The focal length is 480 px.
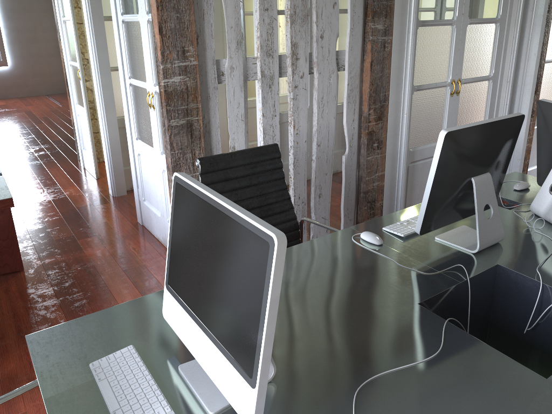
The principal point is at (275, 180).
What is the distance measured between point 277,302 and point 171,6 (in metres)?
1.60

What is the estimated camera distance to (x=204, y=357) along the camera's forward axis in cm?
112

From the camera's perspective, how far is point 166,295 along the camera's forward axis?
4.28ft

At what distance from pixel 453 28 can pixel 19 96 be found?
32.8 feet

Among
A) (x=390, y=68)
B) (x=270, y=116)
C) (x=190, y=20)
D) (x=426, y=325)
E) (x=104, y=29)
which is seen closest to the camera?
(x=426, y=325)

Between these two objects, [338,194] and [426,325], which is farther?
[338,194]

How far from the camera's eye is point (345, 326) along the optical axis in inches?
54.7

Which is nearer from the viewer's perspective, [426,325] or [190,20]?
[426,325]

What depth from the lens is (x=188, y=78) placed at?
2.21m

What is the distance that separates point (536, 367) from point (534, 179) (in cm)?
120

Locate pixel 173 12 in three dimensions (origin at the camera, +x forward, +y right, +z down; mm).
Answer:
(2085, -449, -735)

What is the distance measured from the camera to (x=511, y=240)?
74.2 inches

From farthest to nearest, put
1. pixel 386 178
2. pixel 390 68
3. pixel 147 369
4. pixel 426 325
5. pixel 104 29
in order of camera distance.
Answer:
pixel 104 29 → pixel 386 178 → pixel 390 68 → pixel 426 325 → pixel 147 369

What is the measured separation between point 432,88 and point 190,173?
73.5 inches

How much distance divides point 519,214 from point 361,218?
1164 millimetres

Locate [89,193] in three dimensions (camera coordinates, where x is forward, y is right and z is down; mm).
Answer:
(4626, -1810, 125)

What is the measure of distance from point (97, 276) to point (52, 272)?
0.33 meters

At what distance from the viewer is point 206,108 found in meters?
2.34

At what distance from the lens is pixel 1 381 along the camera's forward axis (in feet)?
7.33

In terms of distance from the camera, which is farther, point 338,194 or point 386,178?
point 338,194

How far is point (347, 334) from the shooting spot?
135cm

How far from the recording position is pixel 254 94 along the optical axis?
7.45 metres

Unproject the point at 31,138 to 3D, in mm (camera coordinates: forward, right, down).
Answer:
(6828, -3497, -601)
